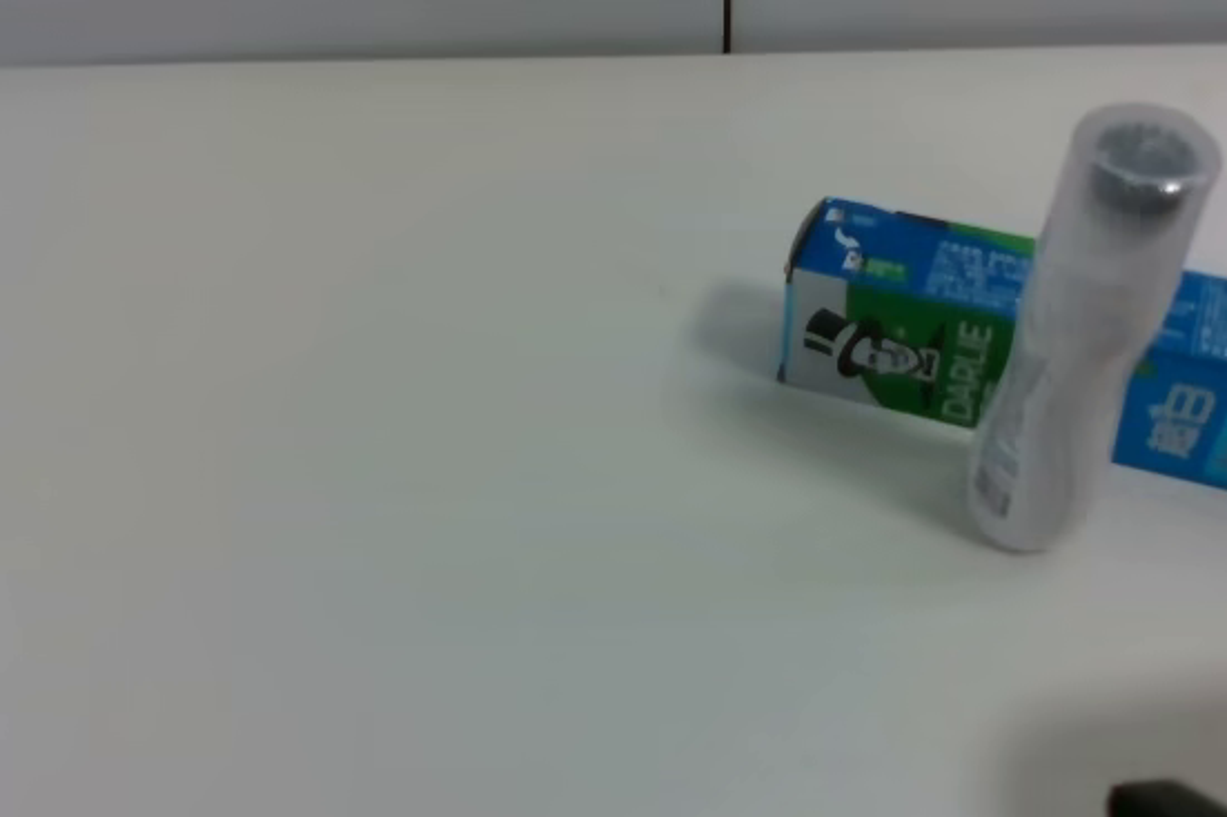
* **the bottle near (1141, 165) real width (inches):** 1.3
